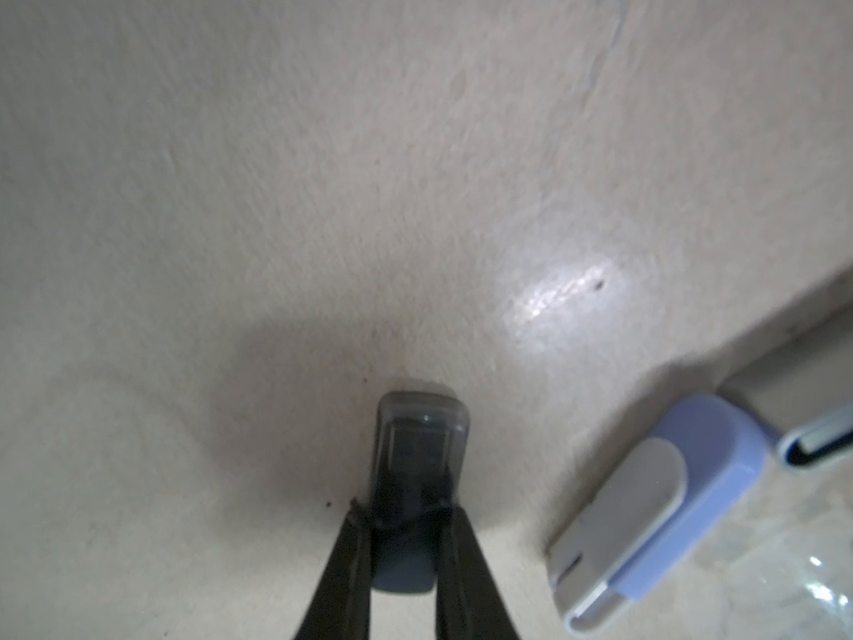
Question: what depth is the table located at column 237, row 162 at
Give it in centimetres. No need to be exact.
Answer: 6 centimetres.

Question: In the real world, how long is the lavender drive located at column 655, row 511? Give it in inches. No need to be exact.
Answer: 2 inches.

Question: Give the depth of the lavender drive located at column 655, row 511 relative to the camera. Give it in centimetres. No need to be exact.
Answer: 7 centimetres.

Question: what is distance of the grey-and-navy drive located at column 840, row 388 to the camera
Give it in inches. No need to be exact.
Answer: 3 inches.

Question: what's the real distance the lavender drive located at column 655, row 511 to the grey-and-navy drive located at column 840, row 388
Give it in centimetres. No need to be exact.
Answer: 4 centimetres.

